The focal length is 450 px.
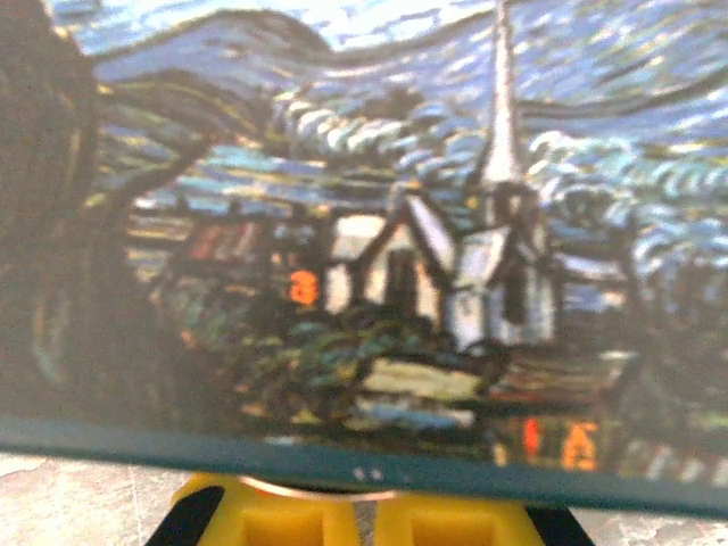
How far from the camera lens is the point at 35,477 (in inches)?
4.08

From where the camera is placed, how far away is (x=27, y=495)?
103 mm

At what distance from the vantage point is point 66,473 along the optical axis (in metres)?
0.104

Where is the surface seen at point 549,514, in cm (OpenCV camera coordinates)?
(2.4, 3.3, 5.8)

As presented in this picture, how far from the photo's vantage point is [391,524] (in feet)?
0.184

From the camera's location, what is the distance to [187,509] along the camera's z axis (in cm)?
5.9

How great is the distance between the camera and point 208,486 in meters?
0.064

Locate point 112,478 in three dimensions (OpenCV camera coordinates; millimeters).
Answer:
(-60, 49, 103)

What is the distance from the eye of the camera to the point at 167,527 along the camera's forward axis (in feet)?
0.181

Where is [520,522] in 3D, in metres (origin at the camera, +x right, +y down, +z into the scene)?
(0.019, 0.032, 0.056)

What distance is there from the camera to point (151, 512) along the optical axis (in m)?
0.102

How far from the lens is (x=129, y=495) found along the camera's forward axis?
0.103 metres
